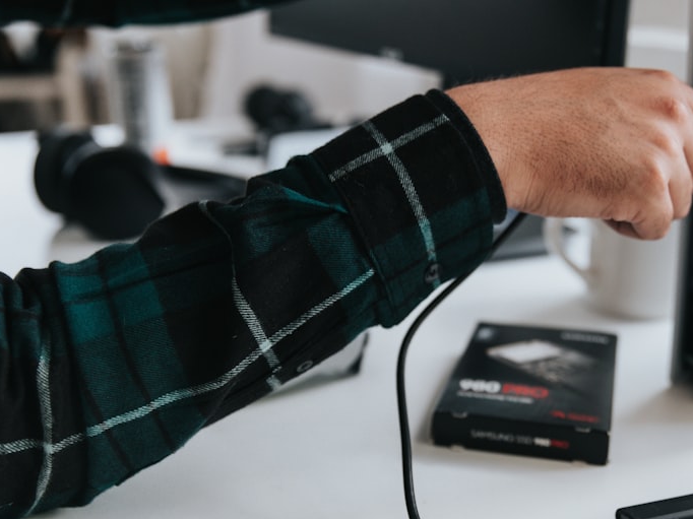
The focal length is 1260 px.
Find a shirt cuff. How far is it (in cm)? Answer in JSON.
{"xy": [416, 196], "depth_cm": 66.7}
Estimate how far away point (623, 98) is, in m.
0.714
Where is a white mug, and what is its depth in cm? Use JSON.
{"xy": [620, 267], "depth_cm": 92.9}
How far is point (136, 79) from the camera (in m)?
1.380
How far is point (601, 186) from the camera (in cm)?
70.7
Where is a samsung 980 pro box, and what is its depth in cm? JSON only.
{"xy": [530, 394], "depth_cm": 75.3}
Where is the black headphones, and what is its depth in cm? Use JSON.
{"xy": [117, 184], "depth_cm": 107.1}
